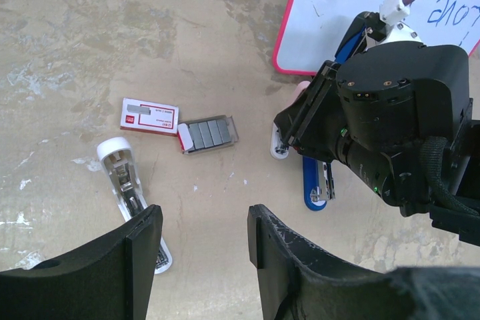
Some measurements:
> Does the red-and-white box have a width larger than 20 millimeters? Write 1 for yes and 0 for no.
1
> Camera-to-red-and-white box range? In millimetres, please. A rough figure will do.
352 millimeters.
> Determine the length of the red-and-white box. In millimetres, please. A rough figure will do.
67 millimeters.
